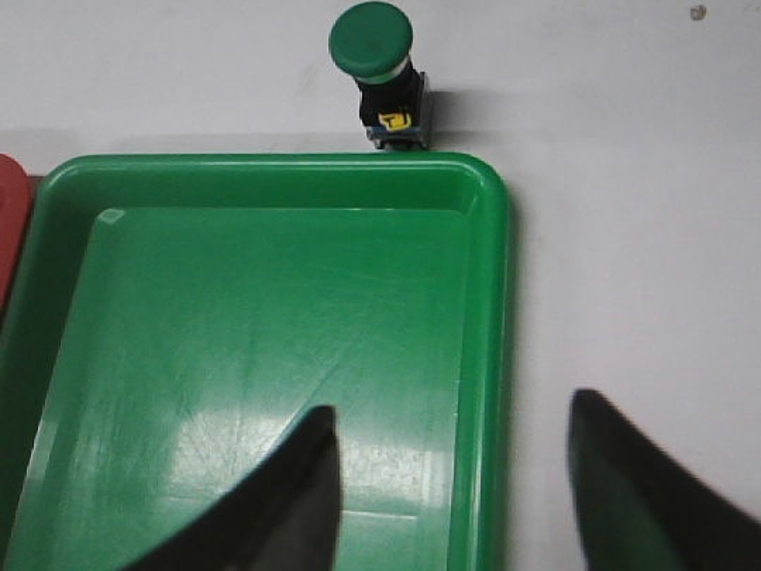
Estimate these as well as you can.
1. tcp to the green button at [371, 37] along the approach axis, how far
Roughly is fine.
0.23 m
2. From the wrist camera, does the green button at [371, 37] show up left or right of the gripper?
left
